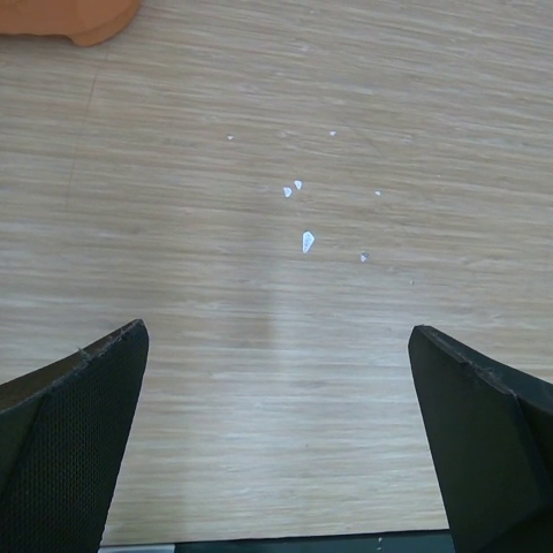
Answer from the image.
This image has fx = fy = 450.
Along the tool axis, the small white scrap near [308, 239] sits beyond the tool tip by 17 centimetres.
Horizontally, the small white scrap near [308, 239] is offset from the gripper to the right.
